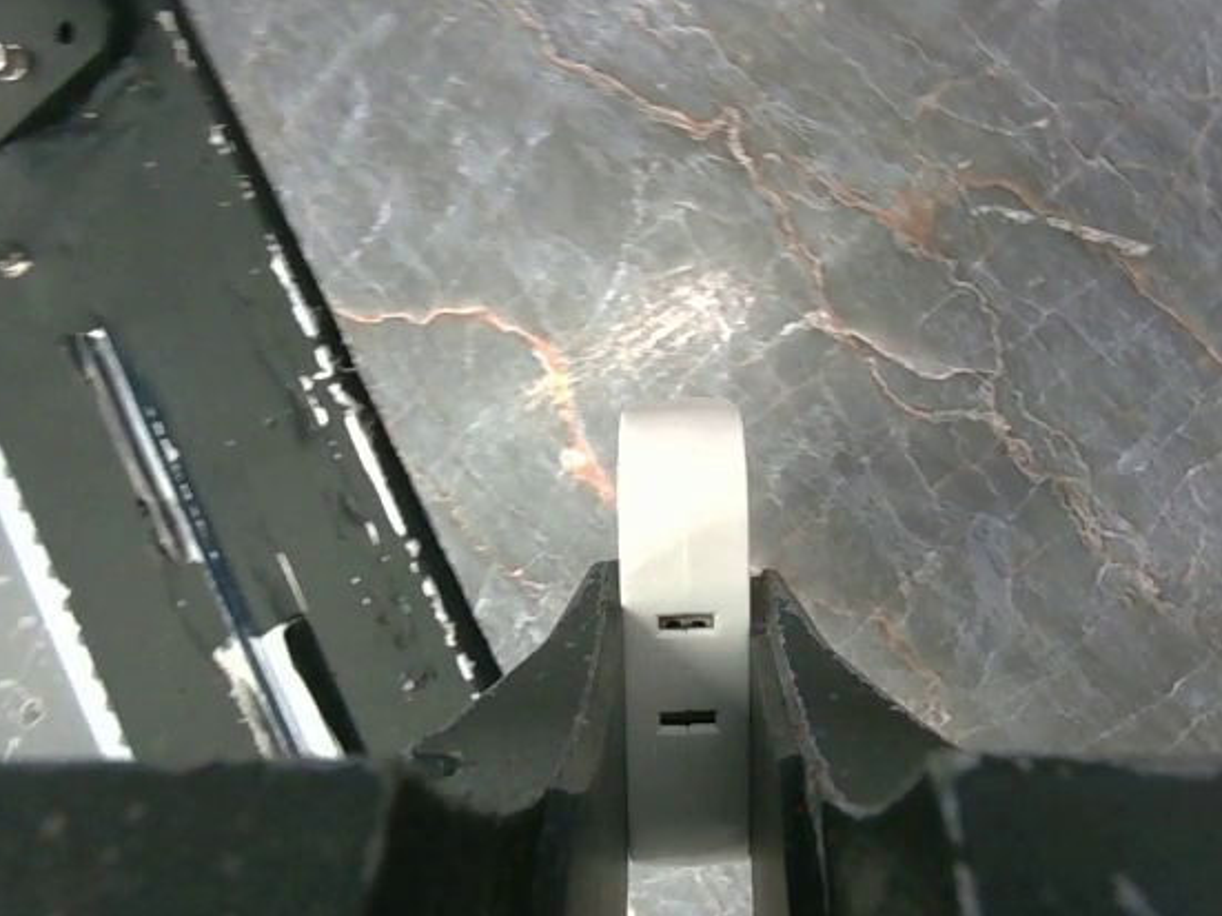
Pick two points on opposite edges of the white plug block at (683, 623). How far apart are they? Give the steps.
True span ≈ 5.9 cm
Edge pixels: (683, 402), (683, 863)
Span in the image = 863 - 402 = 461 px
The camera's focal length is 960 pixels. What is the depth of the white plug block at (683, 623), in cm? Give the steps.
Depth = focal length * true span / span in the image = 960 * 5.9 / 461 = 12.3 cm
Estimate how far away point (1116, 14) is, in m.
0.182
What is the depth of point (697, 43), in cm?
20.9
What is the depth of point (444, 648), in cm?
24.1
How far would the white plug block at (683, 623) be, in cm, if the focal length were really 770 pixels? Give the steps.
Depth = focal length * true span / span in the image = 770 * 5.9 / 461 = 9.9 cm
